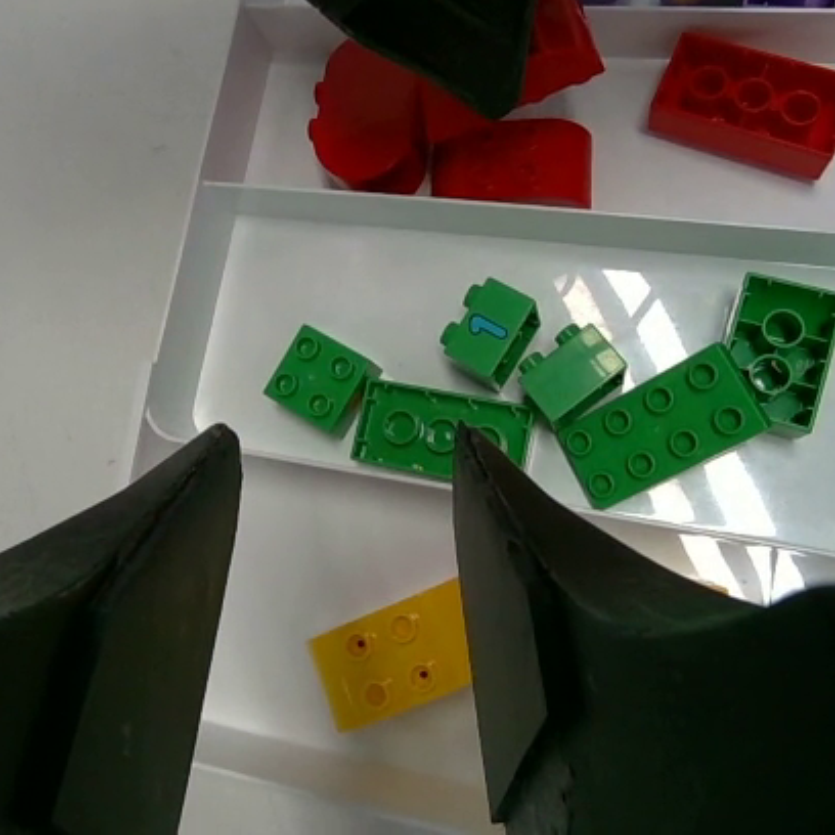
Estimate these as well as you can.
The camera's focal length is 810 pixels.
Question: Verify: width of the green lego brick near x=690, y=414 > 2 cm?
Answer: yep

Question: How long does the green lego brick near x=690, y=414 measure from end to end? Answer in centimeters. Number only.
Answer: 6.4

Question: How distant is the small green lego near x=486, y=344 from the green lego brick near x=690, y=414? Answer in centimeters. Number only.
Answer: 7.0

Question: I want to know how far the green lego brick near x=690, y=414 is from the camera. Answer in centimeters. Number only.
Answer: 25.8

